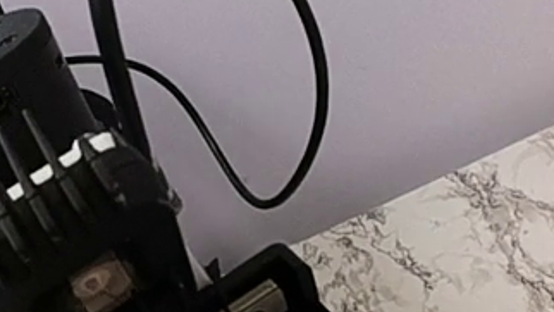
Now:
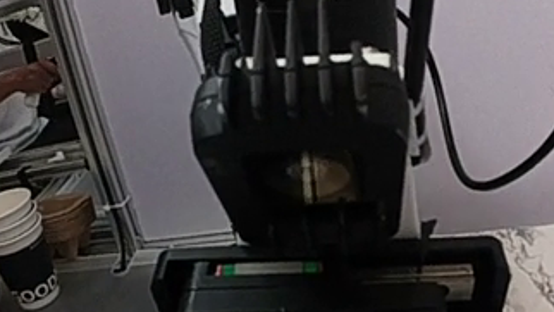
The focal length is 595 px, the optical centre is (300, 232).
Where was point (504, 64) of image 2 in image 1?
[302, 59]
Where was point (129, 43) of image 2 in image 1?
out of view
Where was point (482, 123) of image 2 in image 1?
[299, 123]
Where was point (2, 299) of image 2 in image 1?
out of view
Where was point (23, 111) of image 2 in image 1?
out of view
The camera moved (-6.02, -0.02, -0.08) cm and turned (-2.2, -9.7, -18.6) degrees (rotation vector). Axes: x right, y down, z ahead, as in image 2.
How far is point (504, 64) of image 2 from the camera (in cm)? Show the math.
Same point in image 1: (302, 59)
Lens distortion: too large to triangulate
Depth: about 67.2 cm
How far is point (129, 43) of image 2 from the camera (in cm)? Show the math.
Same point in image 1: out of view, so can't triangulate
Depth: about 68.6 cm
